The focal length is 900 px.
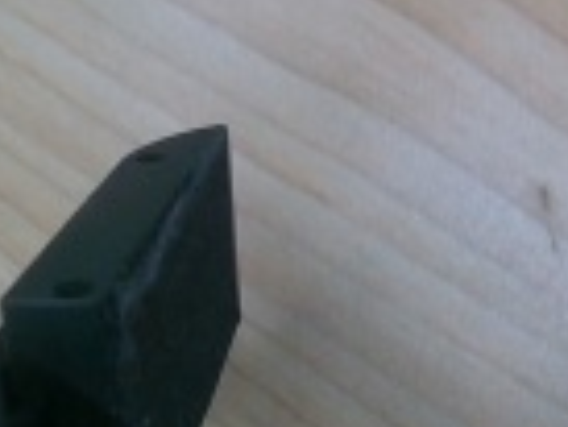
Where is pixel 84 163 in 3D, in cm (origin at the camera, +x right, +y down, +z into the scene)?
(-2.6, -0.7, 12.6)

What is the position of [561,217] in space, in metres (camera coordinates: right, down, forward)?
(0.037, 0.001, 0.115)

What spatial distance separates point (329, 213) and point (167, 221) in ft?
0.148

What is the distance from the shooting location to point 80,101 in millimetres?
131

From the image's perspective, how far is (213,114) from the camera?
0.128 m

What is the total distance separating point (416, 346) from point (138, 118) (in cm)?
5.0

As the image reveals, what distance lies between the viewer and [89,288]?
0.069m

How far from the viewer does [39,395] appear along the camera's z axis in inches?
2.71

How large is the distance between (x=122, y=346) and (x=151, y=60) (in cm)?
7.3

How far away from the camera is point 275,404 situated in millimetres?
109

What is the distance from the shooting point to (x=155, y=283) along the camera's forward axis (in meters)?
0.073

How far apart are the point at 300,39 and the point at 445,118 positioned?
25mm

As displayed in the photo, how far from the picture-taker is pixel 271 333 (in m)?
0.113

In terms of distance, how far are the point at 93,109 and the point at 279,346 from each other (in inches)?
1.72

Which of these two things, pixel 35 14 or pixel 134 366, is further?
pixel 35 14

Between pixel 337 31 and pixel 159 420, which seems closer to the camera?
pixel 159 420

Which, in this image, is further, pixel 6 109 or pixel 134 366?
pixel 6 109

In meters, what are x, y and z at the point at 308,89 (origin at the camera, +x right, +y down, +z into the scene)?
(0.004, -0.018, 0.128)

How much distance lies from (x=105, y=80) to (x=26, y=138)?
13mm

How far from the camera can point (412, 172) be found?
4.74 inches

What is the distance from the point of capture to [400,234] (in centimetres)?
11.7
